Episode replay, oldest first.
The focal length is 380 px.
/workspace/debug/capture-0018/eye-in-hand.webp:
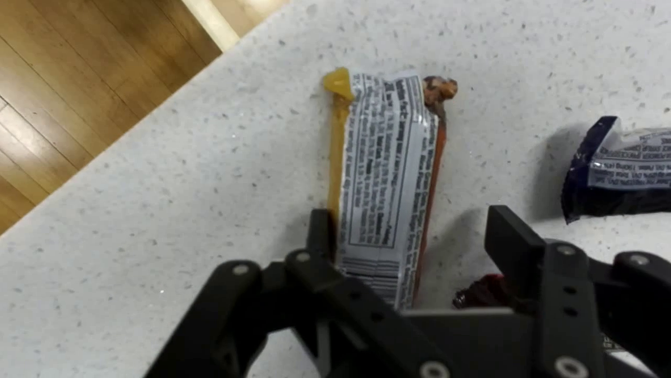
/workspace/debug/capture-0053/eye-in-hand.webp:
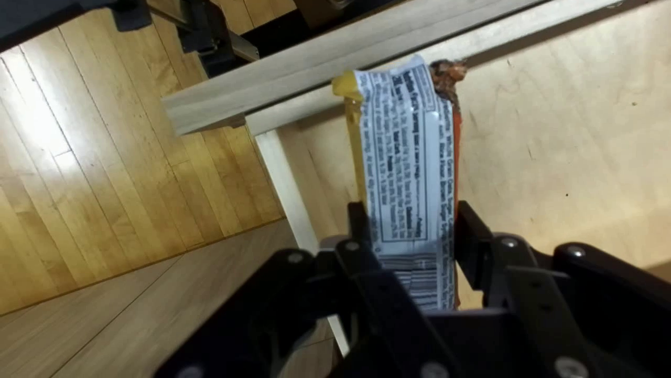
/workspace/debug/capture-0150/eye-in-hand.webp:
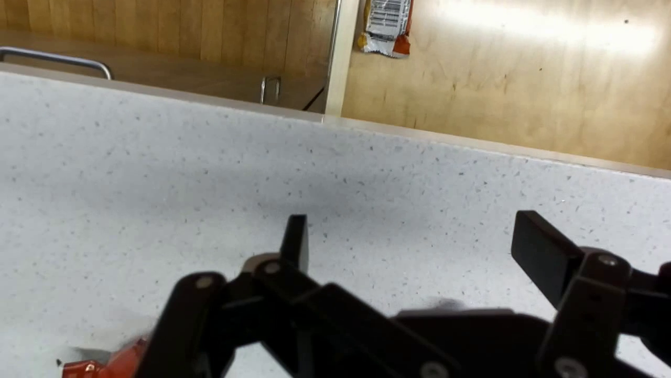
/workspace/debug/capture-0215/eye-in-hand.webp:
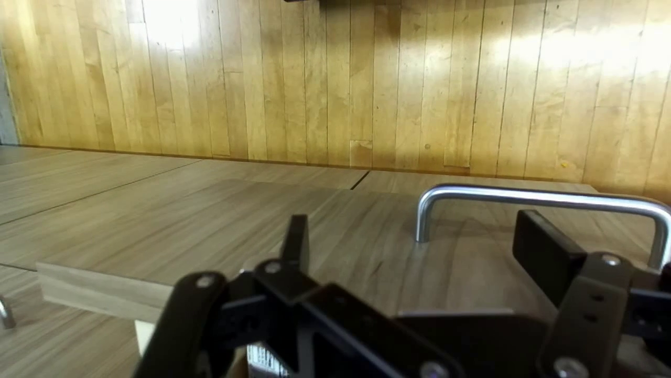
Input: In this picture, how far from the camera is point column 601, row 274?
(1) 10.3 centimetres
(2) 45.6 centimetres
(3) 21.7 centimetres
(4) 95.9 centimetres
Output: 1
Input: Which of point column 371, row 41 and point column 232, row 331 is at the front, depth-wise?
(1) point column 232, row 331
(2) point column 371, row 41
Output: 1
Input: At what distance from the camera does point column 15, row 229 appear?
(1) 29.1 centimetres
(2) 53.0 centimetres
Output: 2
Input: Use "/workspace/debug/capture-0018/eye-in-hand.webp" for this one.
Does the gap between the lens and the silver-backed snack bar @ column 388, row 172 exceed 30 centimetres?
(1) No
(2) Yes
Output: 1
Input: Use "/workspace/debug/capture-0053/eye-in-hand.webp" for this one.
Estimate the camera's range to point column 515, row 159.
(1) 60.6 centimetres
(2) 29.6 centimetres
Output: 2
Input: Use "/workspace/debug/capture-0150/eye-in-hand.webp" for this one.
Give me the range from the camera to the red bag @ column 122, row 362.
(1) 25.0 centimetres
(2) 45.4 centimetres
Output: 1
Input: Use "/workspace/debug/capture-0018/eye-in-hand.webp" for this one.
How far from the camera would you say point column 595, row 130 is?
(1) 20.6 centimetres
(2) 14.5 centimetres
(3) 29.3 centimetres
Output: 2
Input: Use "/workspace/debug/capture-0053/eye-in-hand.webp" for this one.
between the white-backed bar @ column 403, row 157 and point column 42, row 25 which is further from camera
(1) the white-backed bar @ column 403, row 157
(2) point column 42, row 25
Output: 2
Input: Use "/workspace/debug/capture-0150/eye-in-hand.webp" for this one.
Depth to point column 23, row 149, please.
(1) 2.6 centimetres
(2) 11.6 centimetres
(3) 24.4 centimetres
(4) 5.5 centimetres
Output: 3
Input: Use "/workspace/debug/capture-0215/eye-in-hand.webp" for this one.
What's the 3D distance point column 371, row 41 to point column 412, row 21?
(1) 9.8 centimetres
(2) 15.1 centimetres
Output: 1
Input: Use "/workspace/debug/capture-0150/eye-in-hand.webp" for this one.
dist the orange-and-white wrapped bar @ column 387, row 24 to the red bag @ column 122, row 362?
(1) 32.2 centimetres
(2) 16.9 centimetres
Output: 1
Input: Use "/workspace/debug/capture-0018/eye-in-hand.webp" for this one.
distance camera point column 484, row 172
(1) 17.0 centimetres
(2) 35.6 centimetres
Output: 1
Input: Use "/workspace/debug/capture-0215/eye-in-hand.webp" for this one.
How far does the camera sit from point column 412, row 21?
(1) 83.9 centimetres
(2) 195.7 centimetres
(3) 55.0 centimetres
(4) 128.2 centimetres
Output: 1
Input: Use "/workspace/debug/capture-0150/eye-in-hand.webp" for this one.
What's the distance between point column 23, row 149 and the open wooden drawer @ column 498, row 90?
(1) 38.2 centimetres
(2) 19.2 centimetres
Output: 1
